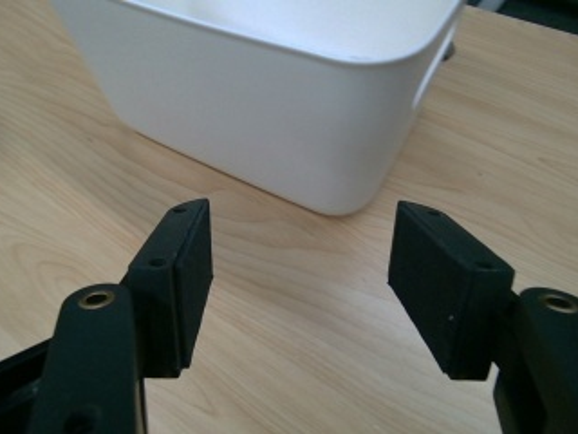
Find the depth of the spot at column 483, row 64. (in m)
0.38

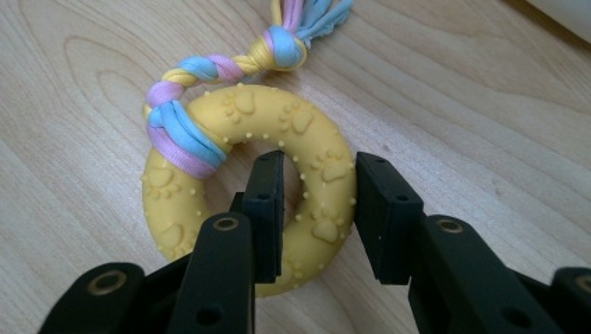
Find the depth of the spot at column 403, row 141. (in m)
0.12

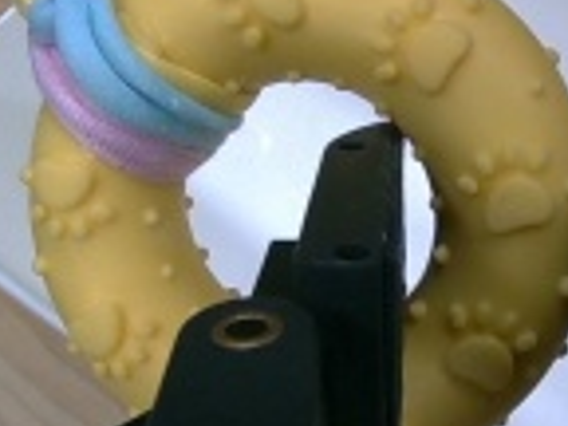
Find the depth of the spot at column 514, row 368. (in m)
0.09

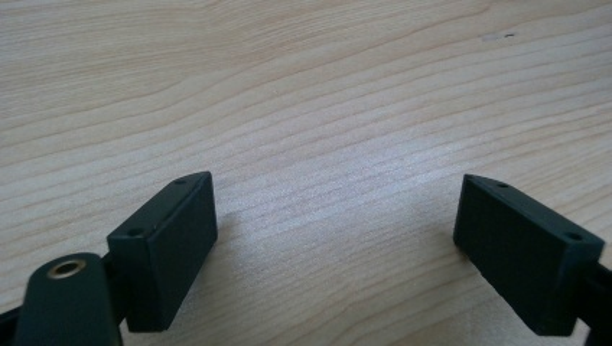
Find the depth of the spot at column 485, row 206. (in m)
0.08

